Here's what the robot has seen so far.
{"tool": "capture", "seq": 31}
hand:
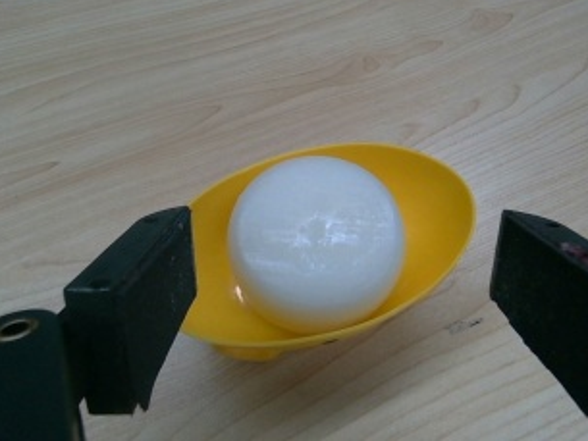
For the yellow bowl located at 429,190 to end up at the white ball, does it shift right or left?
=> left
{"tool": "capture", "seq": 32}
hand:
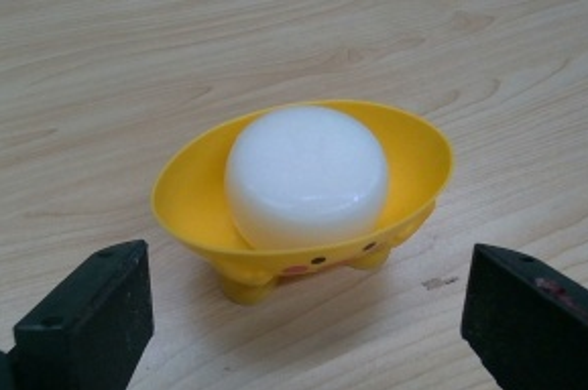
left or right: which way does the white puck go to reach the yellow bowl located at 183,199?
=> left
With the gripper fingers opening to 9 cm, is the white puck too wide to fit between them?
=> no
